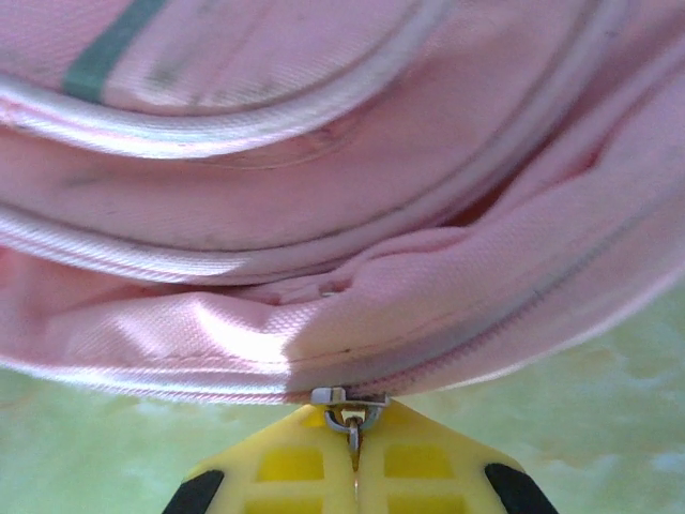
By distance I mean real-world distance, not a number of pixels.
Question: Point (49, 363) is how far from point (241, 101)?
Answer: roughly 7.1 cm

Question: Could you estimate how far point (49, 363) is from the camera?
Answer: roughly 9.1 cm

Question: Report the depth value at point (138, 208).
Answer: roughly 9.3 cm

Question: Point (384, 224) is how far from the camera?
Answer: roughly 9.5 cm

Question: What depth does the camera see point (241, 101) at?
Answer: roughly 8.5 cm

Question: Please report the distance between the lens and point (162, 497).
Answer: roughly 14.8 cm

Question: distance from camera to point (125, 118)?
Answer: roughly 8.5 cm

